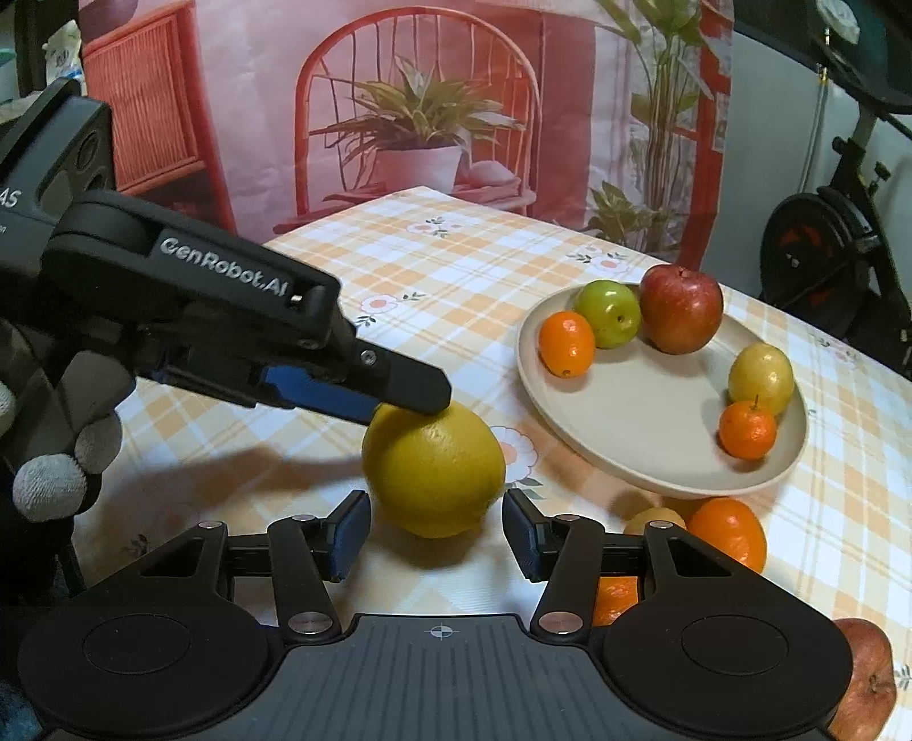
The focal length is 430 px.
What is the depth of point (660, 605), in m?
0.06
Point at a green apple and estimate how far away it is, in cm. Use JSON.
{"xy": [609, 304], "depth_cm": 24.7}
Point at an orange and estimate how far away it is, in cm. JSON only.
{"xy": [727, 523], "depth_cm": 14.2}
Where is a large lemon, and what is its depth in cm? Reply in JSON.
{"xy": [435, 474], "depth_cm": 14.7}
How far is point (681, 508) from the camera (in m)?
0.18
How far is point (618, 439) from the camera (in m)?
0.22
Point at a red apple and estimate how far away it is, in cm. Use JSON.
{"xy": [679, 299], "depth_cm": 23.3}
